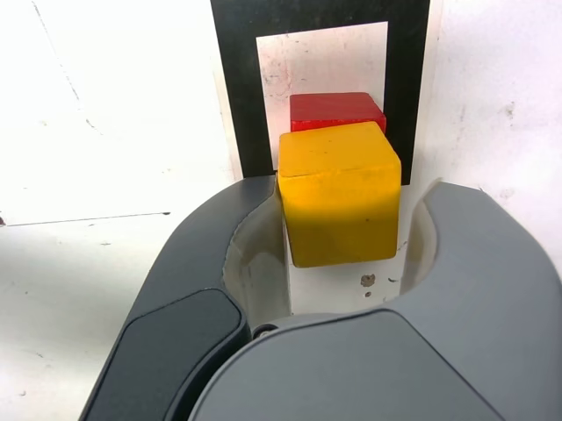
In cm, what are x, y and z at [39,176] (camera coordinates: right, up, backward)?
(-14.2, 2.0, -20.1)

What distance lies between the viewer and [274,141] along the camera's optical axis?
189 millimetres

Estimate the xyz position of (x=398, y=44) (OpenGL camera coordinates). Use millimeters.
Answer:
(57, 79, -161)

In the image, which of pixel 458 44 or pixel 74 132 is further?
pixel 74 132

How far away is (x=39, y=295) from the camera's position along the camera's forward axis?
0.258 meters

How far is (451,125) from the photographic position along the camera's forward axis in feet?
0.600

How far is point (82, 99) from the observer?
0.176 metres

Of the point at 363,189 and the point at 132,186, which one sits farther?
the point at 132,186

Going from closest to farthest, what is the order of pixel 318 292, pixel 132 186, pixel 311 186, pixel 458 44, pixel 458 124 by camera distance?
pixel 311 186, pixel 458 44, pixel 458 124, pixel 132 186, pixel 318 292

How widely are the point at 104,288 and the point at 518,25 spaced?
295 millimetres

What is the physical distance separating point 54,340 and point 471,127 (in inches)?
13.73

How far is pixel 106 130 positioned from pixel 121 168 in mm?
23

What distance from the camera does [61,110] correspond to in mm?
179

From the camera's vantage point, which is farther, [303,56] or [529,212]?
[529,212]

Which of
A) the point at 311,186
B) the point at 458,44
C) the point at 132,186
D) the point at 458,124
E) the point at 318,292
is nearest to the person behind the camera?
the point at 311,186

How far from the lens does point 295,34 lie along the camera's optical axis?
159 mm

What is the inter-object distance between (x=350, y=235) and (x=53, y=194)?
0.187 m

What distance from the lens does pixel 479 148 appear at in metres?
0.190

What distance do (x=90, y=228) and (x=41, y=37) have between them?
113 millimetres

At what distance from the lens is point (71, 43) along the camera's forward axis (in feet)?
0.530

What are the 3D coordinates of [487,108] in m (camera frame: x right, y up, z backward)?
(0.110, 0.054, -0.178)

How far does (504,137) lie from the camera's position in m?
0.186

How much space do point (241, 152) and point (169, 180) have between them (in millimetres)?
47
